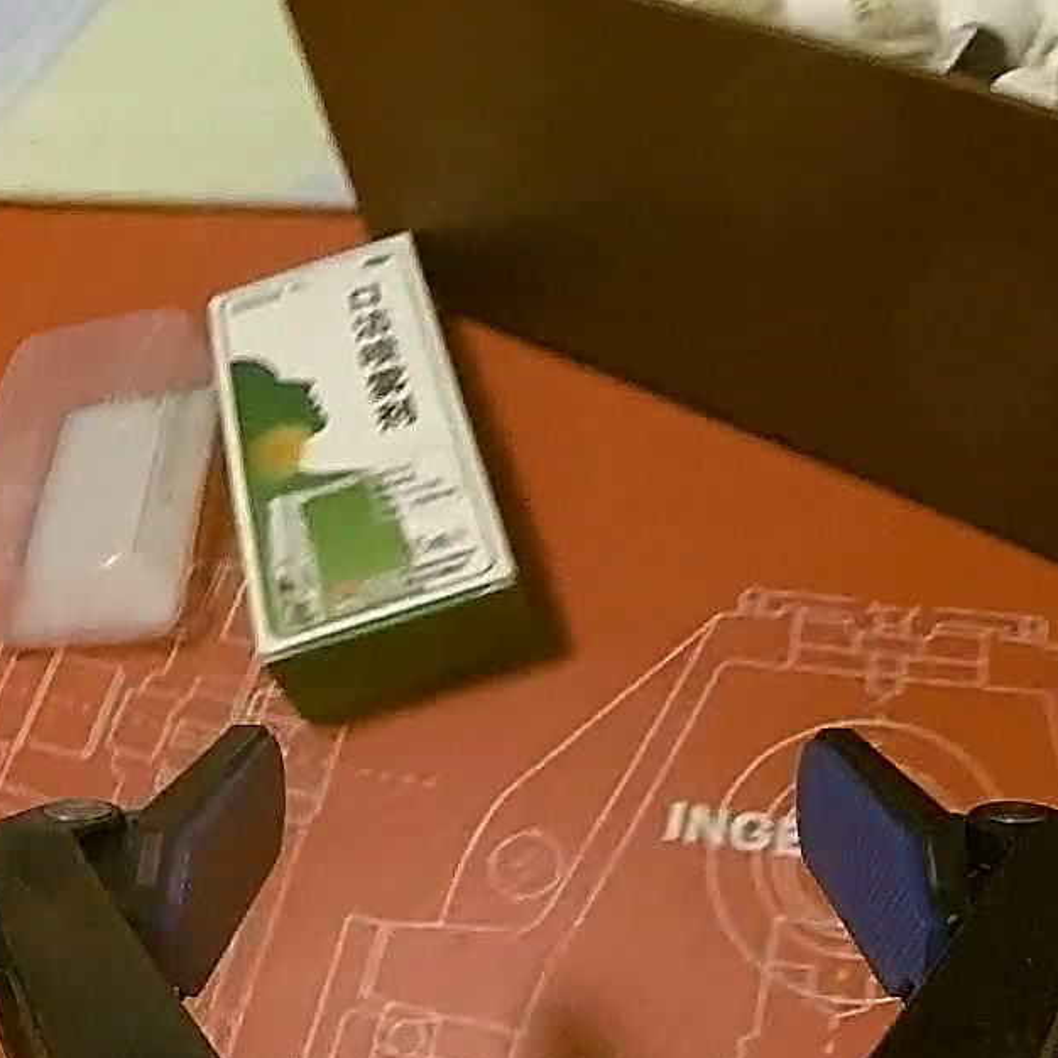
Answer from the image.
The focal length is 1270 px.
1. What's the minimum gripper opening that fits around the green-and-white carton @ column 379, row 567 (centimeters)? Round it. Digits only.
6
2. How far away from the viewer does the green-and-white carton @ column 379, row 567 sit (centimeters)? Round it. Digits only.
26
